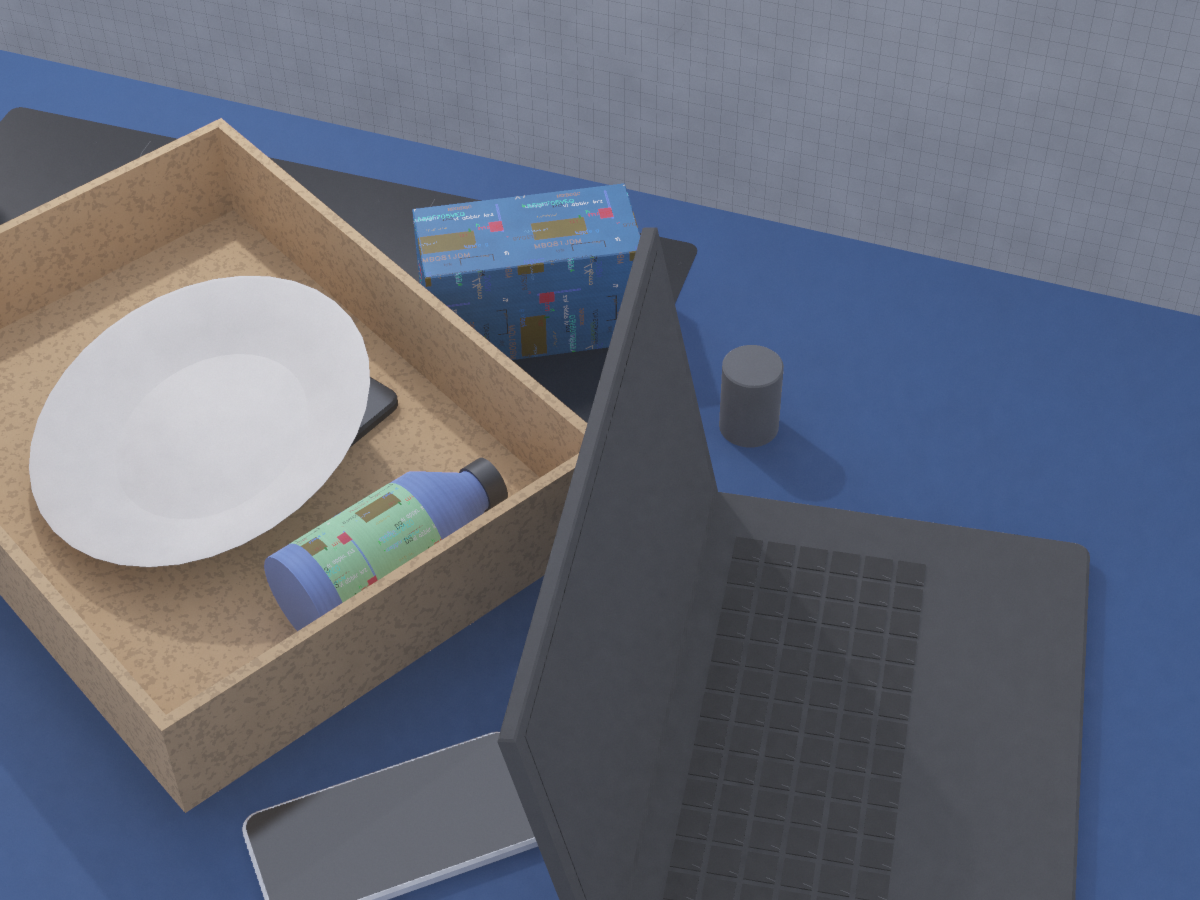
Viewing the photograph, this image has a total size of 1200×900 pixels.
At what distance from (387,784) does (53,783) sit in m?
0.181

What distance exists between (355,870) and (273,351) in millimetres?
358

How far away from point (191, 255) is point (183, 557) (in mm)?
298

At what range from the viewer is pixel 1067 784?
3.448 feet

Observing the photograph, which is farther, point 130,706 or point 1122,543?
point 1122,543

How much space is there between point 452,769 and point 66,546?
0.940 feet

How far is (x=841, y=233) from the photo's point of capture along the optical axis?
1.736 meters

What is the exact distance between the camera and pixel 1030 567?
1.152 m

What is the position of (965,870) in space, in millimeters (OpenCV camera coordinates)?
(186, 214, 1016)

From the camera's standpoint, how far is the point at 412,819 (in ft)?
3.422

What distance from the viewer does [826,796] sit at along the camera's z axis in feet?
3.434

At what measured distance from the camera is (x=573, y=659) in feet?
2.984

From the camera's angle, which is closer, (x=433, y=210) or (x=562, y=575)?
(x=562, y=575)

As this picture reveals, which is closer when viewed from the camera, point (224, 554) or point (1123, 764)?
point (1123, 764)

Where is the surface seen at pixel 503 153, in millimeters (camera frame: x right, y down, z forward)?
(-87, -268, 1805)

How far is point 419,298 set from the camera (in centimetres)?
122.1

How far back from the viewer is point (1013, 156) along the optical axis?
1.617m

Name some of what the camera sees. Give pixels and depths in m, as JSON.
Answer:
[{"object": "bottle", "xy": [378, 537], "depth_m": 1.107}, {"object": "plate", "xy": [199, 421], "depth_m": 1.219}]
